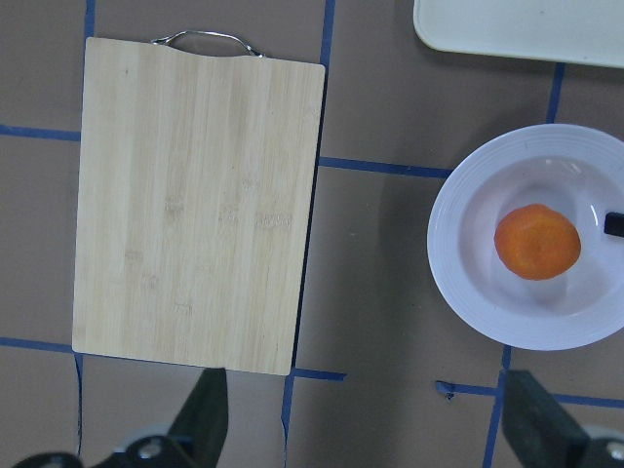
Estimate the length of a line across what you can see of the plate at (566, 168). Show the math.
True size ≈ 23.4 cm
Edges: (525, 128), (525, 348)
Size in pixels = 348 - 128 = 220 px
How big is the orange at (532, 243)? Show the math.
True size ≈ 7.5 cm
Edges: (501, 260), (572, 224)
Size in pixels = √((572 - 501)² + (260 - 224)²) = 80 px
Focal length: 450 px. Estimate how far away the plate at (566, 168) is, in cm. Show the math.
Depth = focal length · true size / size in pixels = 450 · 23.4 / 220 = 47.9 cm
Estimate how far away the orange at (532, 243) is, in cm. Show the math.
Depth = focal length · true size / size in pixels = 450 · 7.5 / 80 = 42.2 cm
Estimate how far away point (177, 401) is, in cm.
51.8
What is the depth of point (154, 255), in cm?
48.6
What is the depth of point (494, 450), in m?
0.525
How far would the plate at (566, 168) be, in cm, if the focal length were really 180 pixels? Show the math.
Depth = focal length · true size / size in pixels = 180 · 23.4 / 220 = 19.1 cm
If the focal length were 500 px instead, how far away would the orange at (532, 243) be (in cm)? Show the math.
Depth = focal length · true size / size in pixels = 500 · 7.5 / 80 = 46.9 cm
